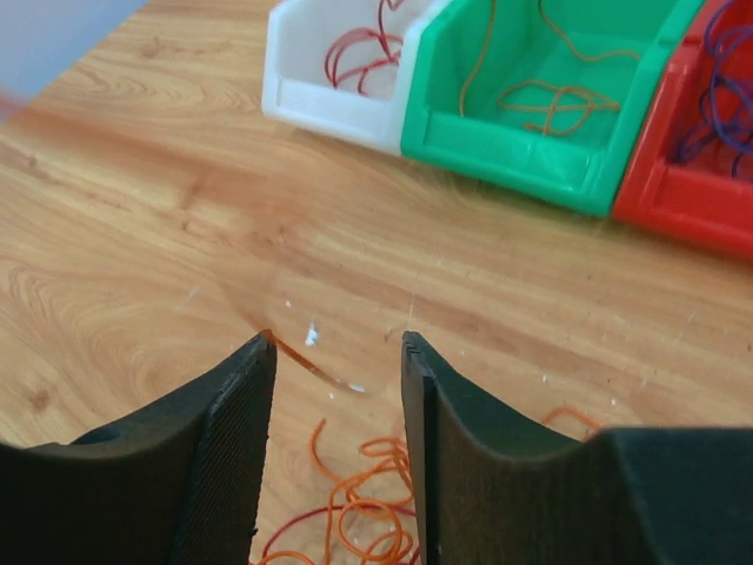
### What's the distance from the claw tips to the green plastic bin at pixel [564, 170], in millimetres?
159 millimetres.

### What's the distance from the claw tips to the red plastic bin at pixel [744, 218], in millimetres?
179 millimetres.

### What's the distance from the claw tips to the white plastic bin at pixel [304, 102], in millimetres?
235 millimetres.

